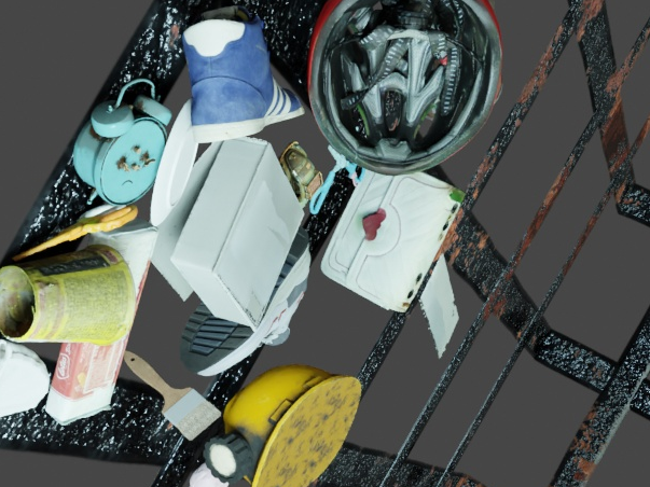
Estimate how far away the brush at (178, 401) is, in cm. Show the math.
Opposite edges: (127, 351), (206, 429)
Physical size across the line of sight ≈ 12.3 cm
Size in pixels = √((206 − 127)² + (429 − 351)²) = 111 px
Focal length ≈ 990 px
Distance = focal length × physical size / size in pixels = 990 × 12.3 / 111 = 109.7 cm
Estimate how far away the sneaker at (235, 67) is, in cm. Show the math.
Opposite edges: (204, 12), (254, 135)
Physical size across the line of sight ≈ 13.4 cm
Size in pixels = √((254 − 204)² + (135 − 12)²) = 133 px
Distance = focal length × physical size / size in pixels = 990 × 13.4 / 133 = 99.7 cm
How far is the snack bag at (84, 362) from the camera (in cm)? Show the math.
Opposite edges: (123, 226), (67, 424)
Physical size across the line of sight ≈ 21.5 cm
Size in pixels = √((123 − 67)² + (424 − 226)²) = 206 px
Distance = focal length × physical size / size in pixels = 990 × 21.5 / 206 = 103.3 cm
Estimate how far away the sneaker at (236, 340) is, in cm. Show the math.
Opposite edges: (180, 357), (311, 259)
Physical size across the line of sight ≈ 20.8 cm
Size in pixels = √((311 − 180)² + (357 − 259)²) = 164 px
Distance = focal length × physical size / size in pixels = 990 × 20.8 / 164 = 125.6 cm
